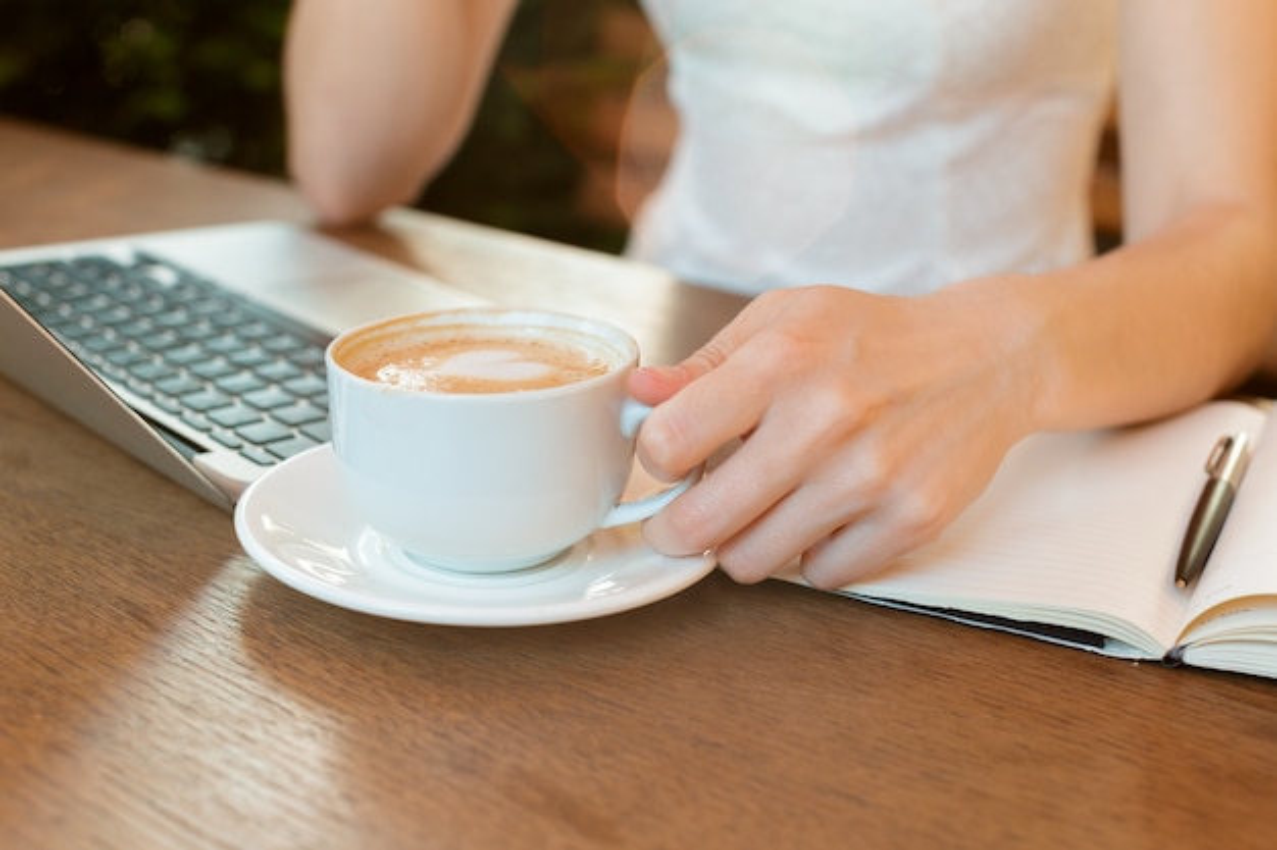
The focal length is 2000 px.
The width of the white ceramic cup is 4 inches.
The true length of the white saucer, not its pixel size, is 6 inches.
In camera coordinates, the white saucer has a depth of 24 inches.
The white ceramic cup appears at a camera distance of 24 inches.
